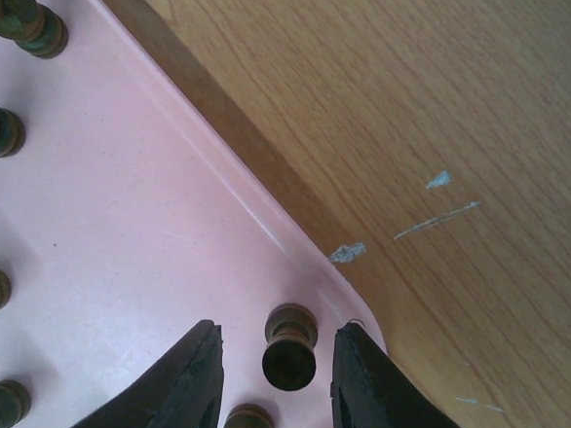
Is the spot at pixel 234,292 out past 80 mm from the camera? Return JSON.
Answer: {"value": true}
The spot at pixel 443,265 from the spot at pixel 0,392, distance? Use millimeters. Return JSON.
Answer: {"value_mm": 154}
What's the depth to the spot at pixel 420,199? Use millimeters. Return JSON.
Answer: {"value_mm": 126}
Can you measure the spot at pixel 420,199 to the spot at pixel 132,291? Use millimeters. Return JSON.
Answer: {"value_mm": 102}
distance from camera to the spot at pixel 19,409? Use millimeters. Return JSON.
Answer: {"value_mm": 127}
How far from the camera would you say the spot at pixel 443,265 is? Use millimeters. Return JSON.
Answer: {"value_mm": 126}
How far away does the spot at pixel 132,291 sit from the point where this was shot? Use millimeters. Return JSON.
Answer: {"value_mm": 129}
